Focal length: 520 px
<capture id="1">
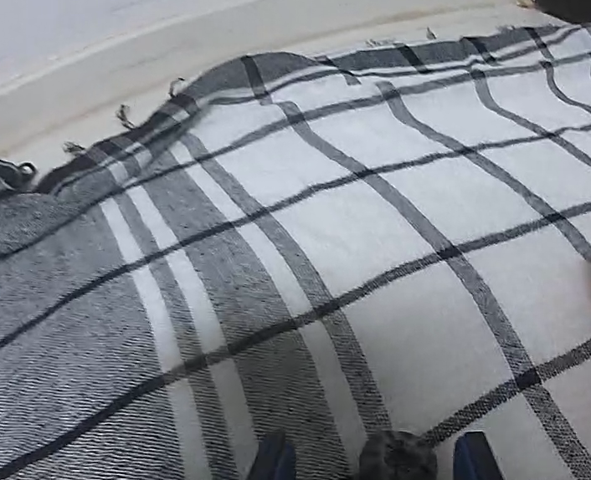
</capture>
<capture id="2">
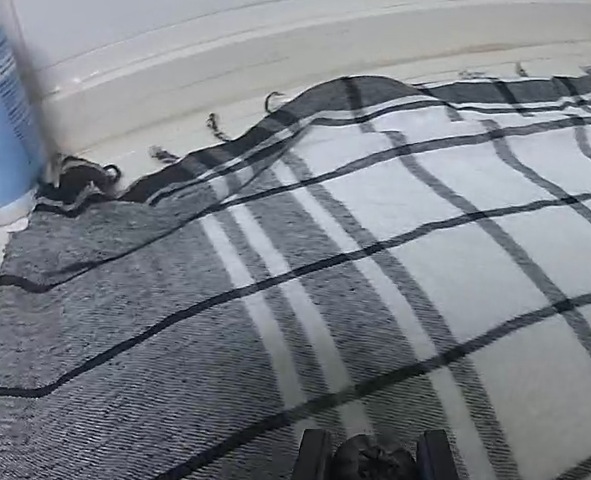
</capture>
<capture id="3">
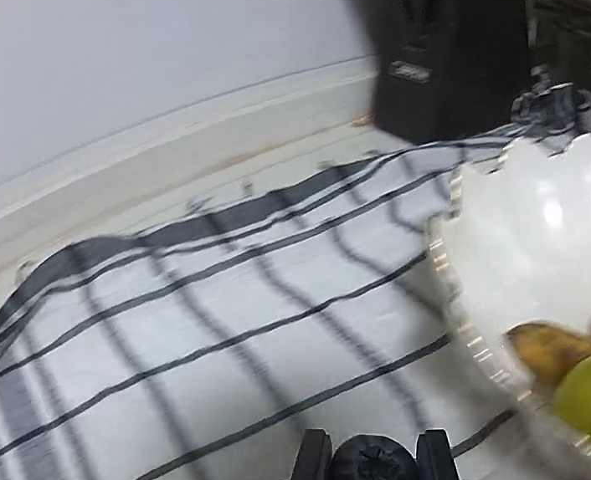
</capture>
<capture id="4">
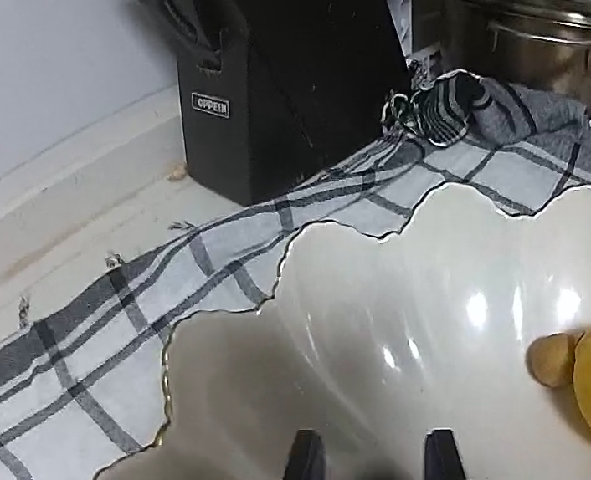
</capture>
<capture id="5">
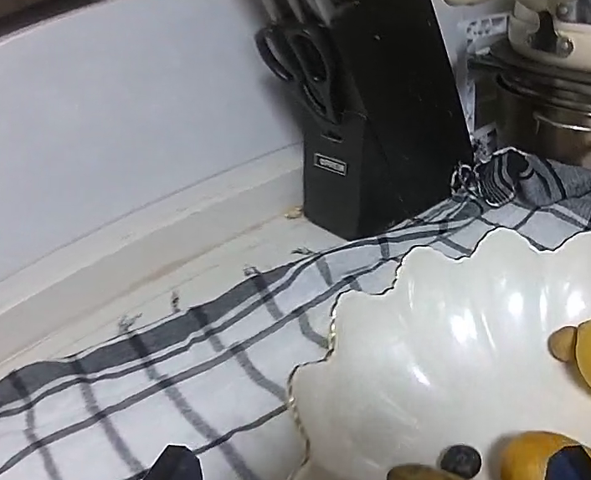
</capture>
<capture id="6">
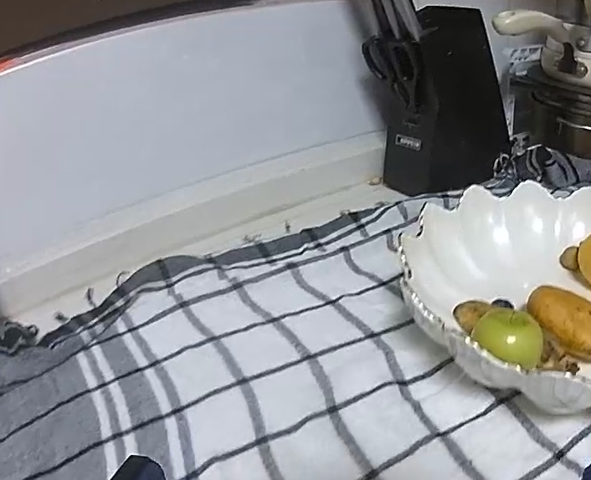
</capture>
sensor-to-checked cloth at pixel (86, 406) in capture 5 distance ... 340 mm
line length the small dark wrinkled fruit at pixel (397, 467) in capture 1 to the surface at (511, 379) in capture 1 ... 53 mm
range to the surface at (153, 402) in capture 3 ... 263 mm
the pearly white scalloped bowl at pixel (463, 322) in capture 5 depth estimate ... 313 mm
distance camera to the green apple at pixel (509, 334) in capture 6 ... 301 mm
